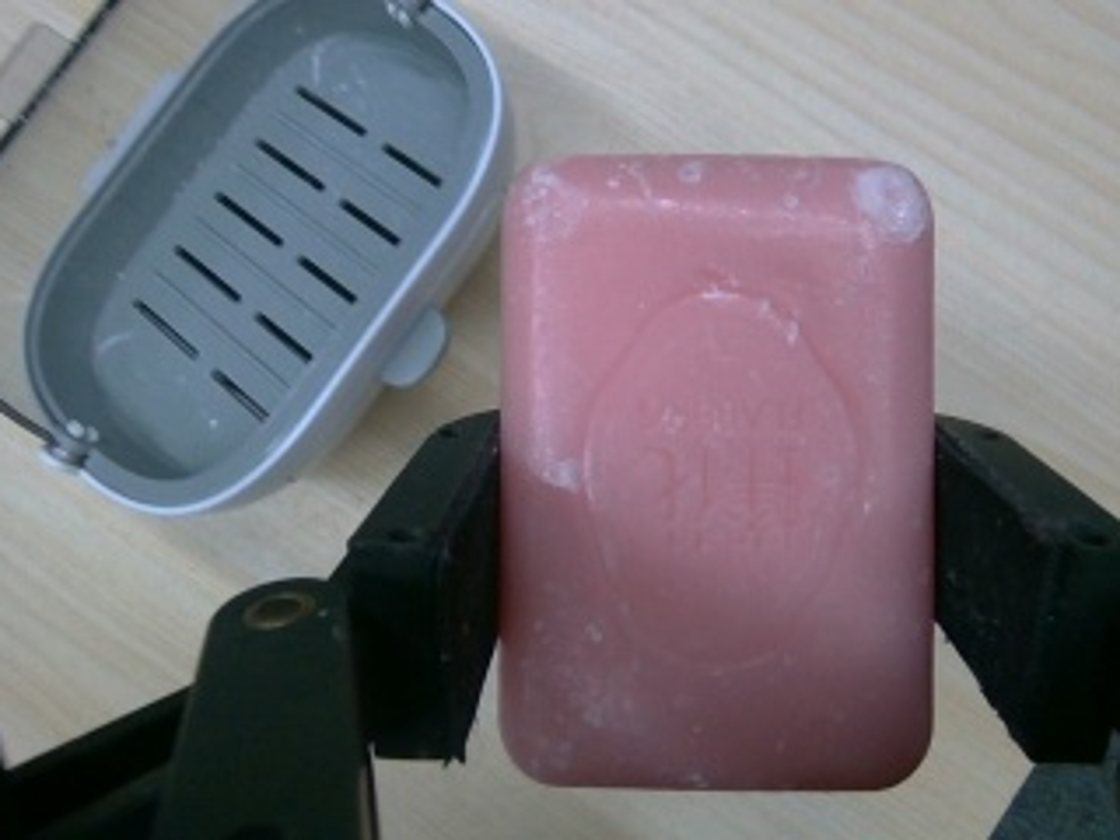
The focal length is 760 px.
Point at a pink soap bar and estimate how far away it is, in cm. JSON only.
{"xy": [715, 278], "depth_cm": 8.1}
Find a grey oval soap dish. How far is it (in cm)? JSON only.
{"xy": [246, 260], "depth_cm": 18.7}
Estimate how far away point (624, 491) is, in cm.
8.1
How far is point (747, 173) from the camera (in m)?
0.083
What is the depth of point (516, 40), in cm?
21.5
